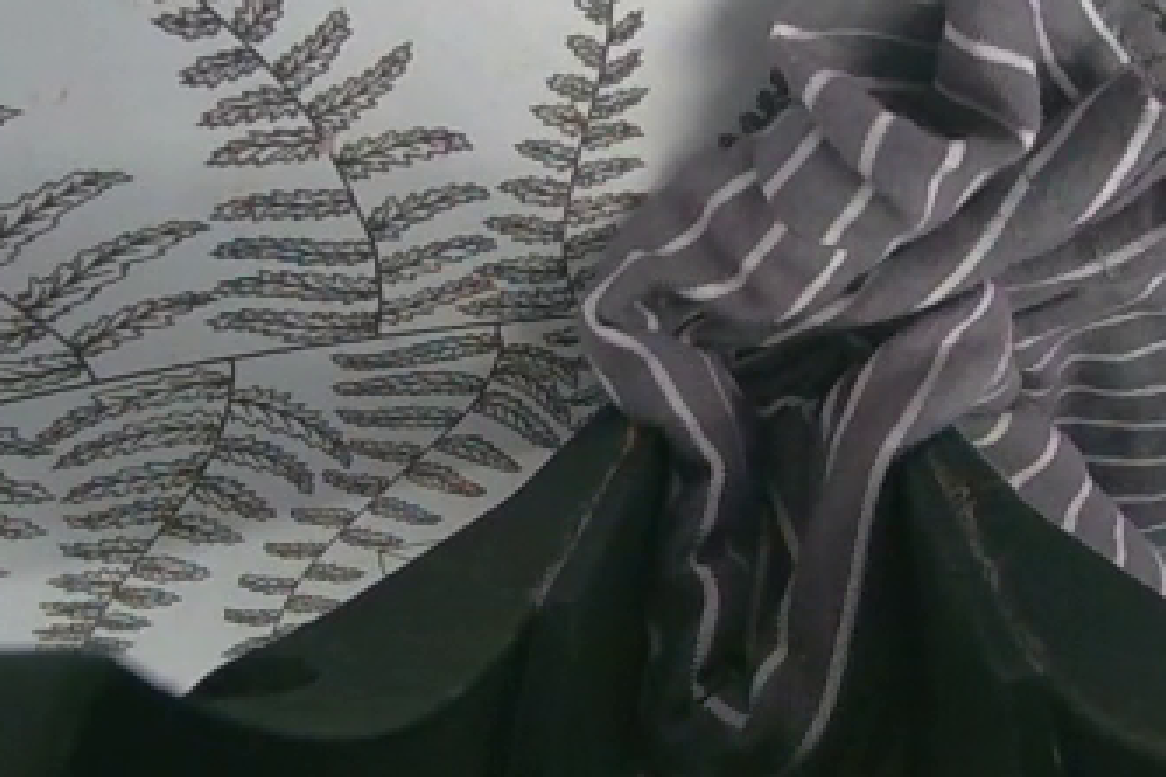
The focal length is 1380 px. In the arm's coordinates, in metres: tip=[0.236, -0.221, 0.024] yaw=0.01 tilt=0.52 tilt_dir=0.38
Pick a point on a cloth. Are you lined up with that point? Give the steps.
Cloth: at (1031, 211)
Spot straight below the gripper: (734, 364)
Offset right in the image ≈ 0.020 m
Offset up in the image ≈ 0.031 m
Image right, in the arm's axes = (cos(yaw), sin(yaw)) = (cos(0.01), sin(0.01)) = (1.000, 0.010)
Image up, in the arm's axes = (-sin(yaw), cos(yaw)) = (-0.010, 1.000)
Move = offset right × image right + offset up × image up = 0.020 × (1.000, 0.010) + 0.031 × (-0.010, 1.000) = (0.020, 0.031) m
New position = tip + move = (0.236, -0.221) + (0.020, 0.031) = (0.256, -0.190) m
Distance to move = √(0.020² + 0.031²) = 0.037 m
Lined up (within 0.02 m)? 0.037 ≥ 0.02, so no
